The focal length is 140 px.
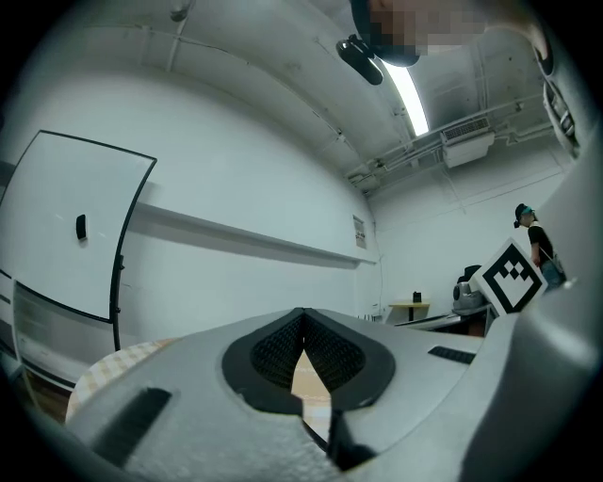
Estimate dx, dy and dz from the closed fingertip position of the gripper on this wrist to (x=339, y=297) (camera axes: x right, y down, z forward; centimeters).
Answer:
(50.7, 72.8, 167.0)

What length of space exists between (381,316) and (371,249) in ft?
4.22

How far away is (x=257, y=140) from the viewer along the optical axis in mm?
1257

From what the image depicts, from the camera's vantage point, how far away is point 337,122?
1.72 m

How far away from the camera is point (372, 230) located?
2693 millimetres

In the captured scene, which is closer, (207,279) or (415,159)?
(207,279)

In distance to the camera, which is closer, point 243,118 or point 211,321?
point 211,321

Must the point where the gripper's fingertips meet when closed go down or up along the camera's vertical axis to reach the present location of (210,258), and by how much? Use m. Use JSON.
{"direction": "down", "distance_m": 0.090}

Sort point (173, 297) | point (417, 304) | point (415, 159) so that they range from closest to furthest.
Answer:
point (173, 297), point (417, 304), point (415, 159)

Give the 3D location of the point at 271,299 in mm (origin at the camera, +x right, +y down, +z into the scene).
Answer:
(-252, 530, 1157)

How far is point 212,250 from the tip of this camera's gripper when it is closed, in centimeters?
105.7

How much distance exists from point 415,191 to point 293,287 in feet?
9.18

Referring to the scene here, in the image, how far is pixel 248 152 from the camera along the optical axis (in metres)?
1.15

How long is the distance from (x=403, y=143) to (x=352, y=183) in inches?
45.62

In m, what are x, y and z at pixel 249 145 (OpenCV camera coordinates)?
(-0.494, -0.893, 1.173)

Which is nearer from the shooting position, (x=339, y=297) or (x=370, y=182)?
(x=339, y=297)

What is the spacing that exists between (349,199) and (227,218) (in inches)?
78.75

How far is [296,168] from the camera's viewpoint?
1.56 metres

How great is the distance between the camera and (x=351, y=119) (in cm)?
163.9

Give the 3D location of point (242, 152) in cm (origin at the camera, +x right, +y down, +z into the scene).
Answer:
(-52.4, -78.0, 111.0)

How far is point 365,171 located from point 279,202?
1.94 meters

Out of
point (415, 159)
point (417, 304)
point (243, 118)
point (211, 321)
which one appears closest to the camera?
point (211, 321)

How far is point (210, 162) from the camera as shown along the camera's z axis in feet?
2.94

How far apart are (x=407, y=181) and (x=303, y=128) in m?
2.24

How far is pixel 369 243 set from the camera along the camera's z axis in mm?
2451

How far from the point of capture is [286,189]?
136.9cm

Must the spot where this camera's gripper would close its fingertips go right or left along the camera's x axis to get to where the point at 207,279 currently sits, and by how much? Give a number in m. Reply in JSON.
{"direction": "left", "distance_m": 0.660}
